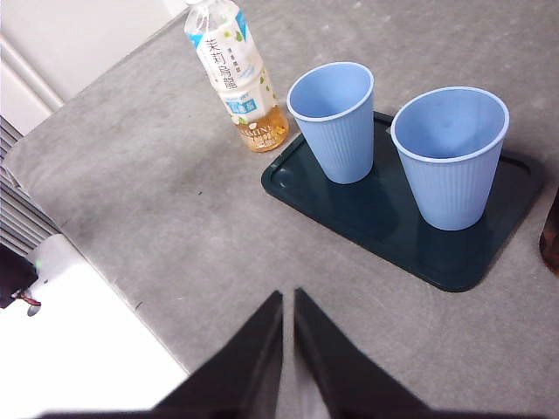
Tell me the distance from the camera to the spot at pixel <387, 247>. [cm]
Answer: 37.1cm
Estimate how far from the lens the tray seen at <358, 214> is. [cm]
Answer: 40.6cm
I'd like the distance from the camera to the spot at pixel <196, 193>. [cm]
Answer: 50.6cm
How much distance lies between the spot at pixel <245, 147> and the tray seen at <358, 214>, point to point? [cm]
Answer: 20.1cm
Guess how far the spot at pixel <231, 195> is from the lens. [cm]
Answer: 48.5cm
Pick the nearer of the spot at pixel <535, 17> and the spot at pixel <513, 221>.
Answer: the spot at pixel <513, 221>
